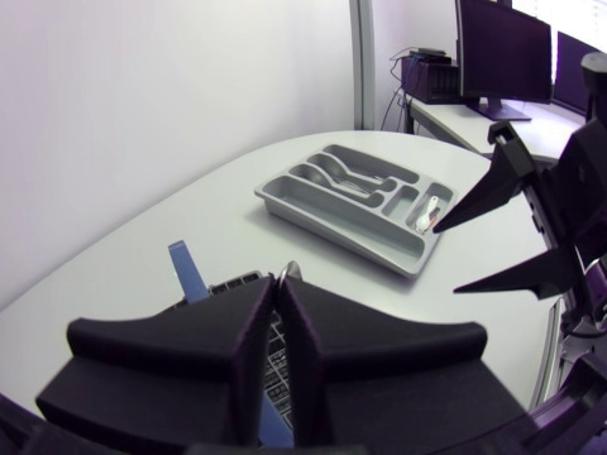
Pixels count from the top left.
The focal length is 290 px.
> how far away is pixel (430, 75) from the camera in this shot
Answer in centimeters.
Roughly 105.9 cm from the viewpoint.
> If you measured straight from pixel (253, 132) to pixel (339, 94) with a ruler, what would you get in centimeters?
About 50.9 cm.
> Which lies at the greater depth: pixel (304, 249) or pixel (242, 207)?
Pixel (242, 207) is further.
